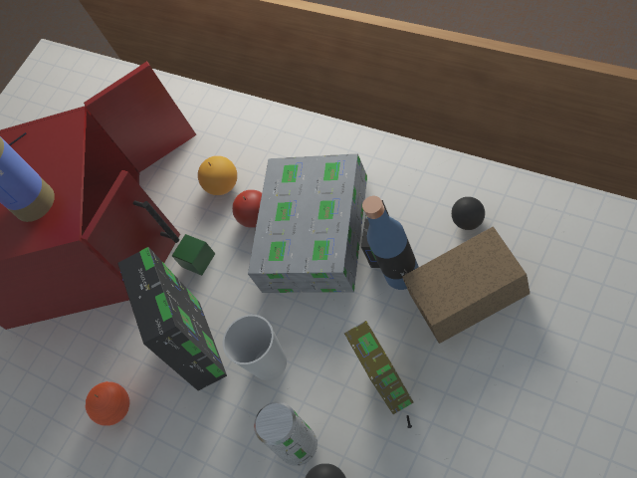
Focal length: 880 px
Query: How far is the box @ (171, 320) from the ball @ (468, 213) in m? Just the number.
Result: 0.51
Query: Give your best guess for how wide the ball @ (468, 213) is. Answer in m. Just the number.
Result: 0.05
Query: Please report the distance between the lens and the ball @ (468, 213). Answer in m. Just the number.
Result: 1.46
